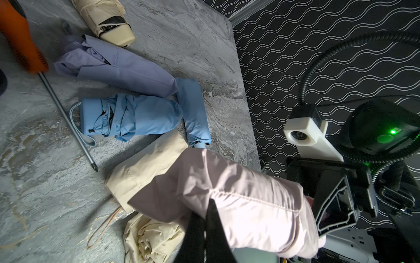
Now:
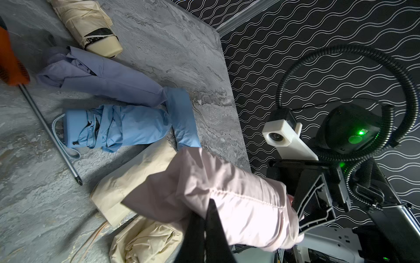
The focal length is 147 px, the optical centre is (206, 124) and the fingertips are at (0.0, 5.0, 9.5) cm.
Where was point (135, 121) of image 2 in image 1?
[147, 111]
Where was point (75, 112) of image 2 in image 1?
[90, 100]
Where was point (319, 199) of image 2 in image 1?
[341, 202]
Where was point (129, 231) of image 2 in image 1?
[141, 218]
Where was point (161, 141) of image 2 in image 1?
[172, 132]
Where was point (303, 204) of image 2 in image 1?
[323, 207]
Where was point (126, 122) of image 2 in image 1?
[138, 112]
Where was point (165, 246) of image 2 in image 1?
[175, 233]
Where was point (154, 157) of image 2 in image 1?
[165, 148]
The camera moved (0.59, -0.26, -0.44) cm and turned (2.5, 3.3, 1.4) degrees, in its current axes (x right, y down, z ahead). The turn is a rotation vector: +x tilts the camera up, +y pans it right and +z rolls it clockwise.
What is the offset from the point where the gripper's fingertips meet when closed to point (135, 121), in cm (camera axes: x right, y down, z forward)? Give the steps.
In image 1: (147, 111)
Lens distortion: small
Without the rotation = (147, 111) rotated by (-2.5, -3.3, -1.4) degrees = (137, 119)
Parallax in x = 137 - 135 = 2 px, too small to triangulate
Depth: about 26.2 cm
Right of the camera = (x - centre x) * depth / focal length = (135 - 206) * 26.2 / 147 = -12.7 cm
Down from the camera = (y - centre y) * depth / focal length = (121 - 124) * 26.2 / 147 = -0.5 cm
From the fingertips = (right, down, depth) - fingertips = (-12.7, -0.5, 26.2) - (0.0, 5.0, 9.5) = (-12.7, -5.5, 16.7) cm
Would closing now pinch that exact spot? no
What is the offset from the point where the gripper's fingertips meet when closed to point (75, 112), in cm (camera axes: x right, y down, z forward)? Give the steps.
In image 1: (90, 100)
Lens distortion: small
Without the rotation = (90, 100) rotated by (-2.5, -3.3, -1.4) degrees = (76, 109)
Parallax in y = 109 - 112 = -3 px, too small to triangulate
Depth: about 21.1 cm
Right of the camera = (x - centre x) * depth / focal length = (75 - 206) * 21.1 / 147 = -18.8 cm
Down from the camera = (y - centre y) * depth / focal length = (112 - 124) * 21.1 / 147 = -1.7 cm
From the fingertips = (right, down, depth) - fingertips = (-18.8, -1.7, 21.1) - (0.0, 5.0, 9.5) = (-18.8, -6.7, 11.6) cm
Would closing now pinch that exact spot? no
